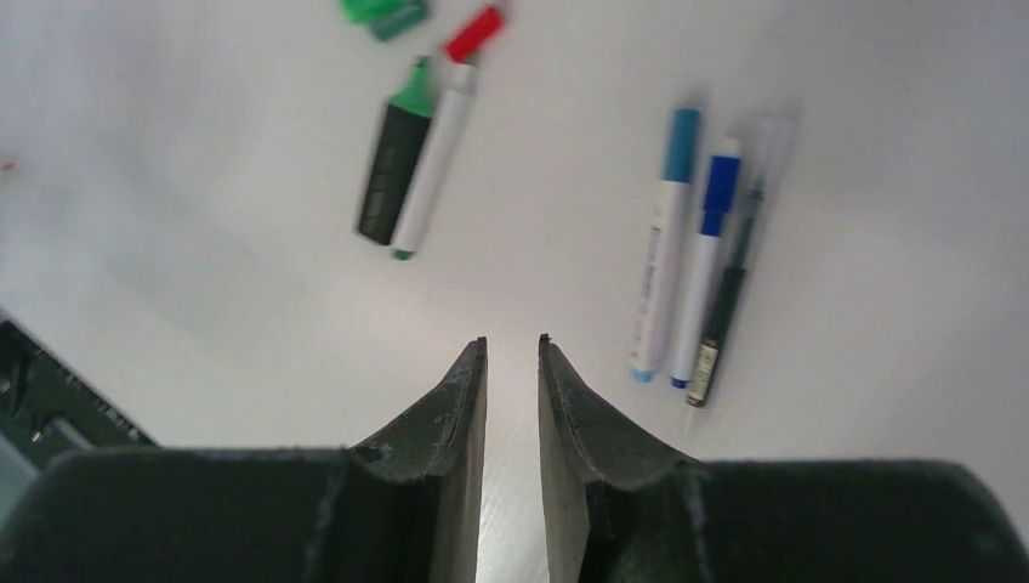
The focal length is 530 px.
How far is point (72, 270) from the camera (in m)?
0.41
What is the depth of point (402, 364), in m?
0.31
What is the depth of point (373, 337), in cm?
31.0
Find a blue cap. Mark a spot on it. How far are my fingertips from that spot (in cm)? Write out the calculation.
Where the fingertips would meet: at (513, 351), depth ≈ 14.9 cm
Blue cap: at (687, 115), depth ≈ 21.8 cm
Forward = object depth - fingertip depth = 21.8 - 14.9 = 6.9 cm
Right of the fingertips ≈ 7.2 cm
Down from the fingertips ≈ -9.1 cm
Total distance = sqrt(forward^2 + right^2 + down^2) = sqrt(6.9^2 + 7.2^2 + (-9.1)^2) = 13.5 cm
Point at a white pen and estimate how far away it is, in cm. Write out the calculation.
Position in the image: (727, 154)
Opposite edges: (680, 388), (731, 138)
Size in pixels = sqrt((731 - 680)^2 + (388 - 138)^2) = 255 px
Actual size ≈ 11.1 cm
Distance from the camera = focal length * actual size / size in pixels = 530 * 11.1 / 255 = 23.1 cm
